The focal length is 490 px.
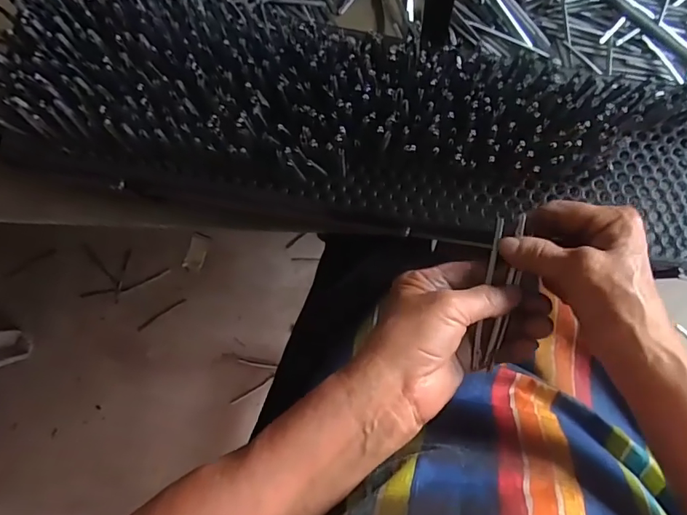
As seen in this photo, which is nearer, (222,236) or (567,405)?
(567,405)

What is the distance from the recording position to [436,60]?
340mm

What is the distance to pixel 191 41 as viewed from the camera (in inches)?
14.11

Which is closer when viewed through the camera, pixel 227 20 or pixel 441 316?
pixel 441 316

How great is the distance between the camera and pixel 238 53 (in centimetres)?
35.4

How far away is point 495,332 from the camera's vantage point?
0.323 metres

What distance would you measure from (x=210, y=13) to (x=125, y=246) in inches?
29.21

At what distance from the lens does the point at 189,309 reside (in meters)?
1.004

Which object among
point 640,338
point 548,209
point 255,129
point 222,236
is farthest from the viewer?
point 222,236

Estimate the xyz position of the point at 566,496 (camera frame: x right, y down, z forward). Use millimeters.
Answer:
(132, 141, 271)

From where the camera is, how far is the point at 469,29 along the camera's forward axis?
0.455 metres

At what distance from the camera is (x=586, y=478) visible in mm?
295

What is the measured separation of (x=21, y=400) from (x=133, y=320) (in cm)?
22.7

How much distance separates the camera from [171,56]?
36.0 centimetres

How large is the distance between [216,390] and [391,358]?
0.782 meters

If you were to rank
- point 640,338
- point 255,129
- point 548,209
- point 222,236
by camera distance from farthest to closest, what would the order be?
point 222,236, point 255,129, point 548,209, point 640,338

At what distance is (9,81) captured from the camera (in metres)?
0.371

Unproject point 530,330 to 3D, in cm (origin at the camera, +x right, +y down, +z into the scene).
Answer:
(12.5, 4.9, 30.8)

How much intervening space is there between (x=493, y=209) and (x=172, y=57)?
0.252m

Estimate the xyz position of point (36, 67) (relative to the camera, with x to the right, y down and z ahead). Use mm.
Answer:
(-204, -130, 370)

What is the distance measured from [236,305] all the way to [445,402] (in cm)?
75.0

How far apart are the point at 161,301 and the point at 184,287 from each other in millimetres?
49

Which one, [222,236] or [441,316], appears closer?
[441,316]
